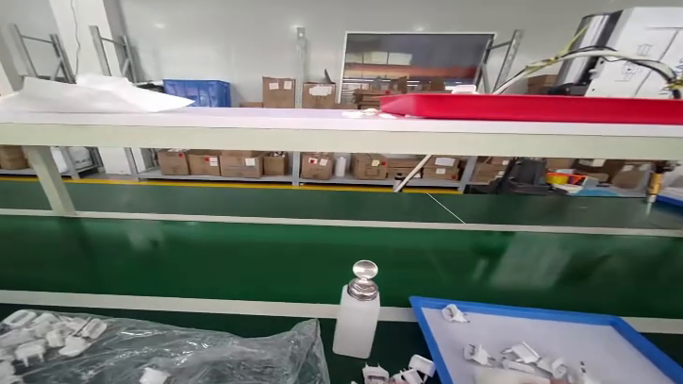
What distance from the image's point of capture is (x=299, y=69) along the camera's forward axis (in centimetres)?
279.8

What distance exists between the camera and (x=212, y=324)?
0.540 m

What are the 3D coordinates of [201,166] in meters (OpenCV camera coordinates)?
(-1.638, -0.399, 3.227)

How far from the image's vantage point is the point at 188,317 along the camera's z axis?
0.533m

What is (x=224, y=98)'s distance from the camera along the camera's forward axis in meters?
2.906

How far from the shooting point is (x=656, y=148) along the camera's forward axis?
473 millimetres

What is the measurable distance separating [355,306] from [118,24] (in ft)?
13.033

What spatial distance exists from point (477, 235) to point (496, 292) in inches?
14.49

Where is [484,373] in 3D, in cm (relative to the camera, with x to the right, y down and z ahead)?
(14.0, 24.3, 31.5)

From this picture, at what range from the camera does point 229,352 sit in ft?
1.205

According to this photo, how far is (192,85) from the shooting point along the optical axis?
264.2 centimetres

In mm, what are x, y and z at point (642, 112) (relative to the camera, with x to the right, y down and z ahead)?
(383, -136, 459)

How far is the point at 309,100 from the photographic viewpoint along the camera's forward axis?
289.8 cm

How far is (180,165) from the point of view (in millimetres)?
3221

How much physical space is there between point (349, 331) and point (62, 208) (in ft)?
3.343
